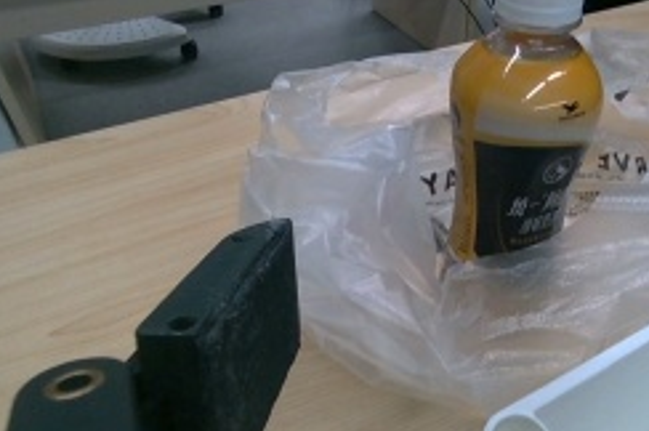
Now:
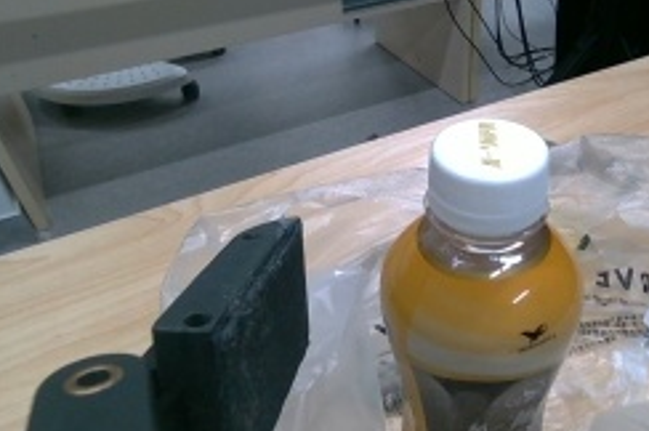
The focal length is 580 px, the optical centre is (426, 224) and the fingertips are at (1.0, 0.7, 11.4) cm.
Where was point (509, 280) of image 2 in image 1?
[555, 65]
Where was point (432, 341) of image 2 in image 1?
[494, 112]
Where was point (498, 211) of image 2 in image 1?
[551, 5]
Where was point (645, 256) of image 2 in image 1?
[638, 144]
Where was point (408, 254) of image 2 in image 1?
[477, 55]
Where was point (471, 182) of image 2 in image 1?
out of view
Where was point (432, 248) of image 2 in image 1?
[496, 47]
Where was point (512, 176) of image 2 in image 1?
out of view
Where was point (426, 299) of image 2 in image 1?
[492, 80]
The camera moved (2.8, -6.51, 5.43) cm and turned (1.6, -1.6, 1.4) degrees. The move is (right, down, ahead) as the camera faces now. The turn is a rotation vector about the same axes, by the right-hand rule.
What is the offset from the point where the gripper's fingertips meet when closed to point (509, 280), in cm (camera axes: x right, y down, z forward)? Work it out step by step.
In image 1: (555, 65)
Lens distortion: small
With the camera's turn undone = (555, 65) rotated by (-1.6, 1.6, -1.4) degrees = (567, 78)
Shift in y = 78 − 280 = -202 px
Pixels from centre = 78 − 224 = -146 px
Depth = (focal length × move down − pixels from centre × move ahead) / shift = (580 × (-6.51) − (-146) × 5.43) / (-202) = (-3775.8 − (-792.78)) / (-202) = -2983.02 / (-202) = 14.8 cm
Right of the camera = (x − centre x) × depth / focal length = (509 − 426) × 14.8 / 580 = 2.1 cm
Down from the camera = (y − centre y) × depth / focal length = (280 − 224) × 14.8 / 580 = 1.4 cm
Offset = (right, down, depth) − fingertips = (2.1, 1.4, 14.8) − (1.0, 0.7, 11.4) = (1.1, 0.7, 3.4) cm
Is that point where the fingertips would close? no
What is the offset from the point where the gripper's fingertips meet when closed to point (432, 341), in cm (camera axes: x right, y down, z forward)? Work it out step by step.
In image 1: (494, 112)
Lens distortion: small
With the camera's turn undone = (494, 112) rotated by (-1.6, 1.6, -1.4) degrees = (508, 127)
Shift in y = 127 − 341 = -214 px
Pixels from centre = 127 − 224 = -97 px
Depth = (focal length × move down − pixels from centre × move ahead) / shift = (580 × (-6.51) − (-97) × 5.43) / (-214) = (-3775.8 − (-526.71)) / (-214) = -3249.09 / (-214) = 15.2 cm
Right of the camera = (x − centre x) × depth / focal length = (432 − 426) × 15.2 / 580 = 0.2 cm
Down from the camera = (y − centre y) × depth / focal length = (341 − 224) × 15.2 / 580 = 3.1 cm
Offset = (right, down, depth) − fingertips = (0.2, 3.1, 15.2) − (1.0, 0.7, 11.4) = (-0.8, 2.4, 3.8) cm
Is that point where the fingertips would close? no
